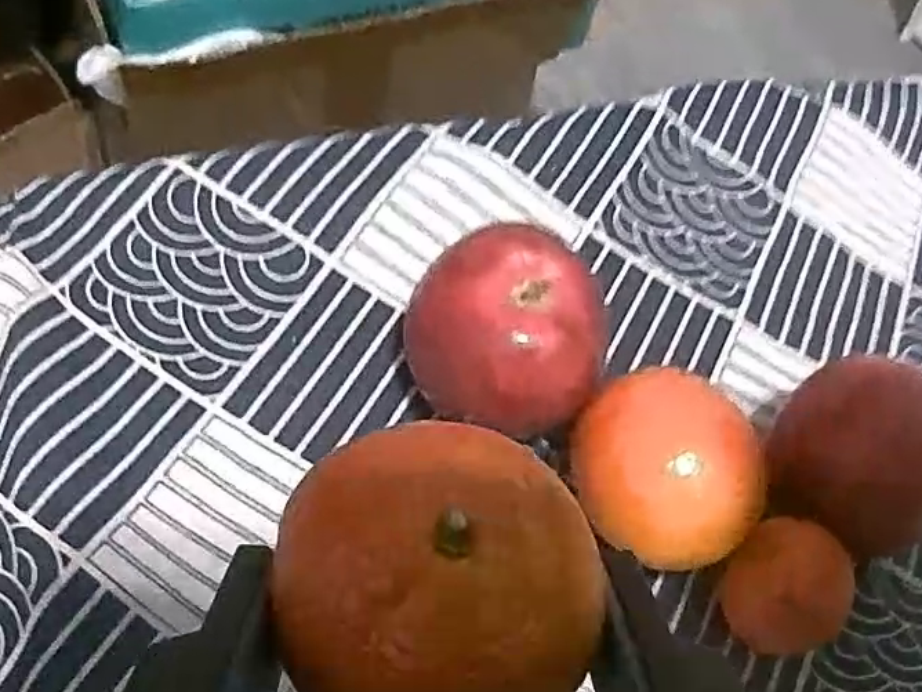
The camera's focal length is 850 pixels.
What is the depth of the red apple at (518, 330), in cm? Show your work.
Actual size ~ 6.5 cm
Edge pixels: (410, 297), (605, 357)
Apparent size = sqrt((605 - 410)**2 + (357 - 297)**2) = 204 px
Depth = focal length * actual size / apparent size = 850 * 6.5 / 204 = 27.1 cm
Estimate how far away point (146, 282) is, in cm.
29.5
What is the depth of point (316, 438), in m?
0.28
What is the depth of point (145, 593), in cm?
23.2
